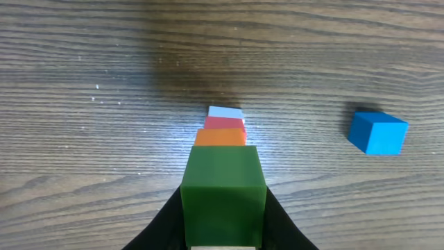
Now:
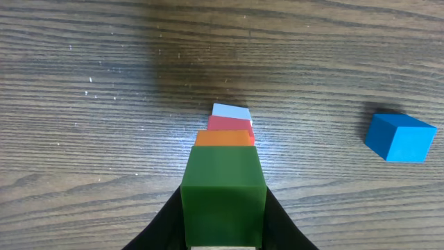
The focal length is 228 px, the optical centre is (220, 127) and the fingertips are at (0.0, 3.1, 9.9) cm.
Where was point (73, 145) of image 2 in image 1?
[80, 147]
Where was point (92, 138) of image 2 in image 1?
[98, 140]
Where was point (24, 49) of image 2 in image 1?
[37, 60]
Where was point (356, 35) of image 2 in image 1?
[334, 43]
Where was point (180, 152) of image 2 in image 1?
[180, 152]
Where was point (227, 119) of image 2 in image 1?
[222, 120]
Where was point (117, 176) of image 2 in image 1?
[121, 175]
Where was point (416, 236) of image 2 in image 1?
[401, 226]
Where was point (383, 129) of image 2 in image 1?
[363, 126]
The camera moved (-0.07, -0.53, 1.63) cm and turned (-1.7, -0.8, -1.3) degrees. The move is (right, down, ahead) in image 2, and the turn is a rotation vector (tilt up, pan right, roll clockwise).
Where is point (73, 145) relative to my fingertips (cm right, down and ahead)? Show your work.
Same point in image 1: (80, 147)
Lens distortion: small
With the camera's turn undone = (80, 147) rotated by (1.7, 0.8, 1.3) degrees = (84, 137)
Parallax in x = 84 - 73 = 11 px
Pixels from centre = 84 - 220 = -136 px
Depth = (focal length × move right - pixels from centre × move ahead) / parallax = (228 × (-0.07) - (-136) × 1.63) / 11 = (-15.96 - (-221.68)) / 11 = 205.72 / 11 = 18.7 cm
Right of the camera = (x - centre x) × depth / focal length = (73 - 220) × 18.7 / 228 = -12.1 cm
Down from the camera = (y - centre y) × depth / focal length = (145 - 127) × 18.7 / 228 = 1.5 cm
From the fingertips = (right, down, depth) - fingertips = (-12.1, 1.5, 18.7) - (0.0, 3.1, 9.9) = (-12.1, -1.6, 8.8) cm
Between the fingers? no
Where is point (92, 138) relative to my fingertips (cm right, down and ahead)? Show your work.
Same point in image 1: (98, 140)
Lens distortion: small
With the camera's turn undone = (98, 140) rotated by (1.7, 0.8, 1.3) degrees = (102, 130)
Parallax in x = 102 - 92 = 10 px
Pixels from centre = 102 - 220 = -118 px
Depth = (focal length × move right - pixels from centre × move ahead) / parallax = (228 × (-0.07) - (-118) × 1.63) / 10 = (-15.96 - (-192.34)) / 10 = 176.38 / 10 = 17.6 cm
Right of the camera = (x - centre x) × depth / focal length = (92 - 220) × 17.6 / 228 = -9.9 cm
Down from the camera = (y - centre y) × depth / focal length = (138 - 127) × 17.6 / 228 = 0.8 cm
From the fingertips = (right, down, depth) - fingertips = (-9.9, 0.8, 17.6) - (0.0, 3.1, 9.9) = (-9.9, -2.3, 7.7) cm
Between the fingers? no
